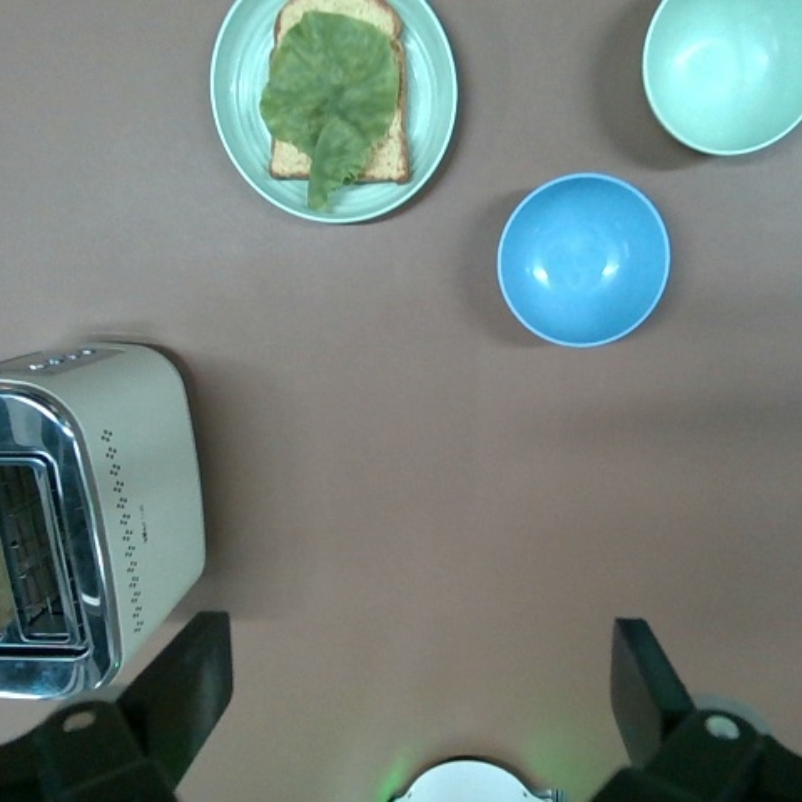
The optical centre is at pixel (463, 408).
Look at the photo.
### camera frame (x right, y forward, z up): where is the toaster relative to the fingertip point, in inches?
[-10.2, 10.7, 1.5]

